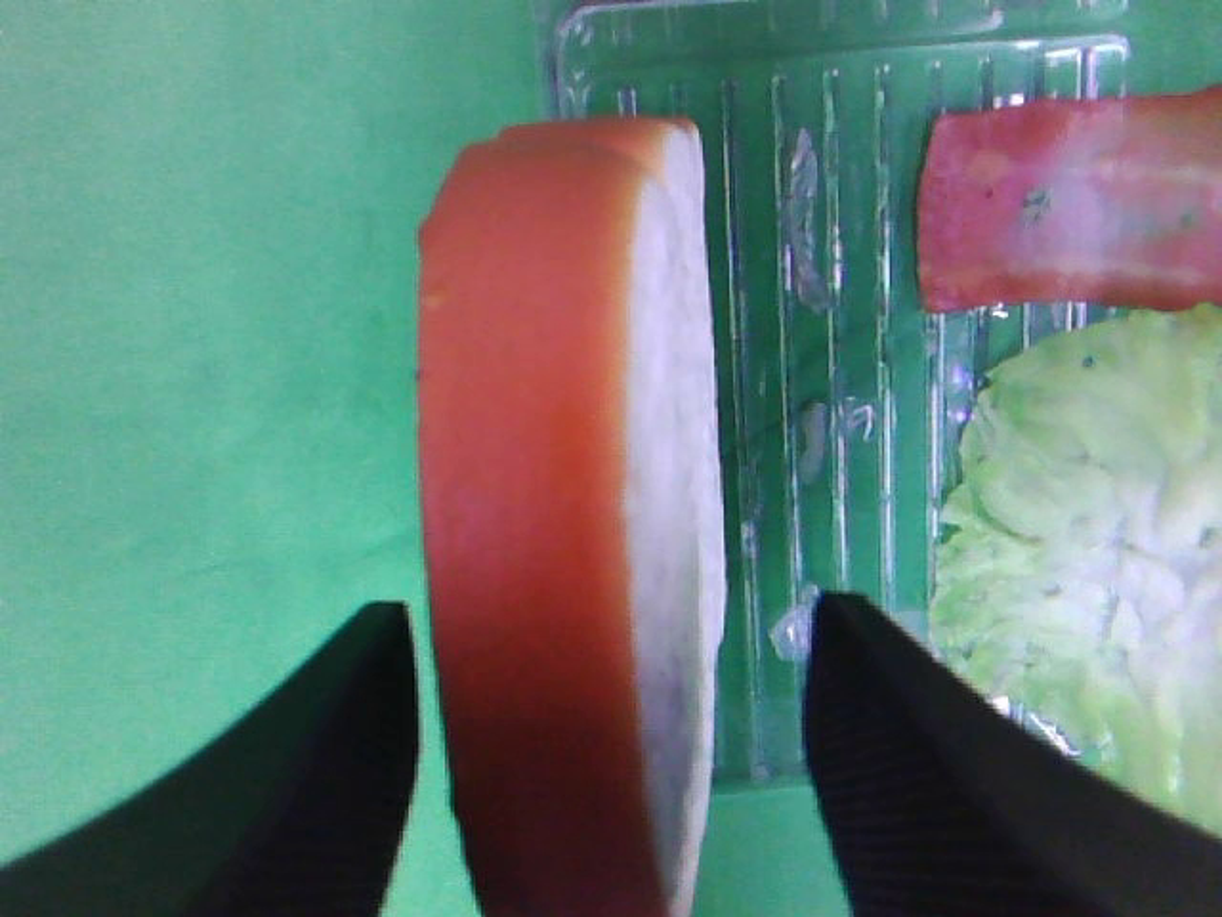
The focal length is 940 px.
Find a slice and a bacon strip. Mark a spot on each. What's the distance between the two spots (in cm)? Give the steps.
Slice: at (573, 516), depth ~ 7.7 cm
Bacon strip: at (1070, 201), depth ~ 20.9 cm
Offset across the image ~ 11.8 cm
Depth offset = 20.9 - 7.7 = 13.2 cm
Straight-line distance = sqrt(offset across the image**2 + depth offset**2) = sqrt(11.8**2 + 13.2**2) = 17.7 cm
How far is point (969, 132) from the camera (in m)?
0.20
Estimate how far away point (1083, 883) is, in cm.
6.1
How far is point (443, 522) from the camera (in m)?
0.08
